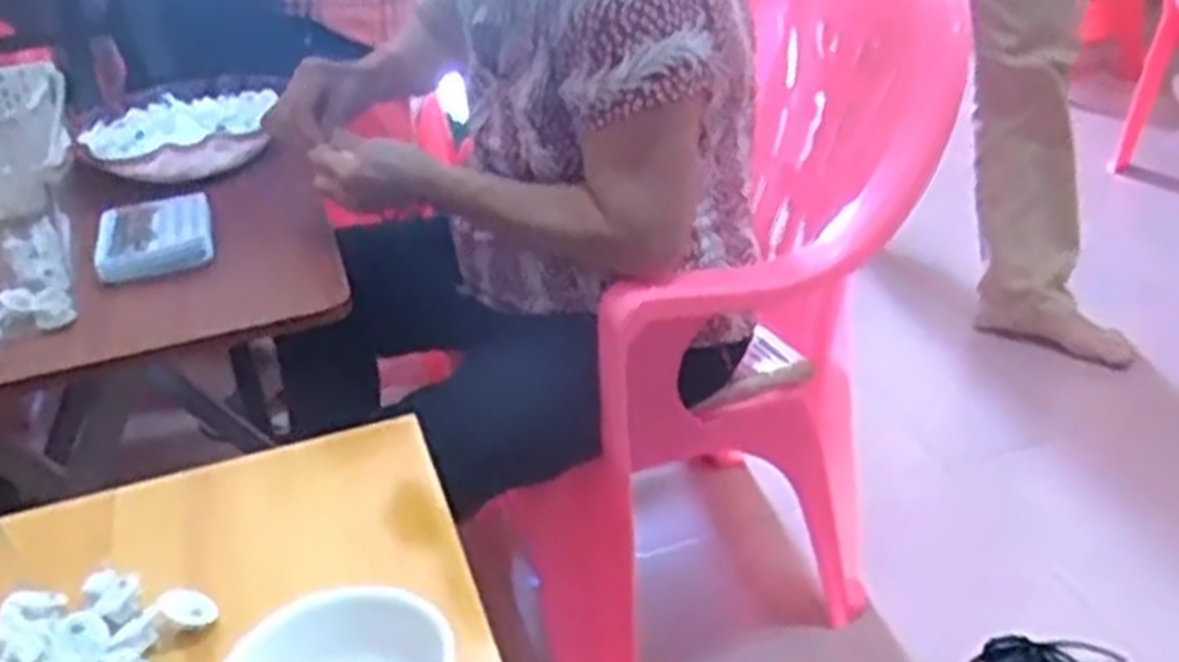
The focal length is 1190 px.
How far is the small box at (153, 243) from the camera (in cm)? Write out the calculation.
Edge pixels: (93, 250), (212, 228)
Physical size ~ 11.2 cm
Size in the image = sqrt((212 - 93)**2 + (250 - 228)**2) = 121 px
Distance = focal length * physical size / size in the image = 1190 * 11.2 / 121 = 110.1 cm
